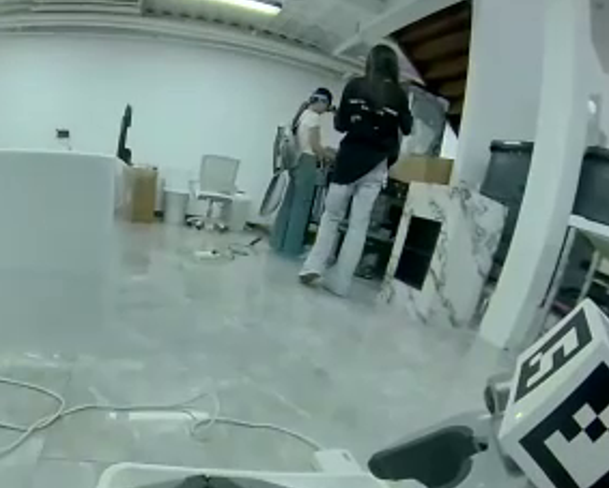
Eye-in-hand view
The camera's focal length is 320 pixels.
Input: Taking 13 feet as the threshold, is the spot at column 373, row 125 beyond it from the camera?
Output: No.
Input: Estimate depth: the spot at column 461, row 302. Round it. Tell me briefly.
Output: Depth: 7 feet.
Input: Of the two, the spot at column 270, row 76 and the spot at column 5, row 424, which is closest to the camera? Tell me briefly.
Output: The spot at column 5, row 424 is in front.
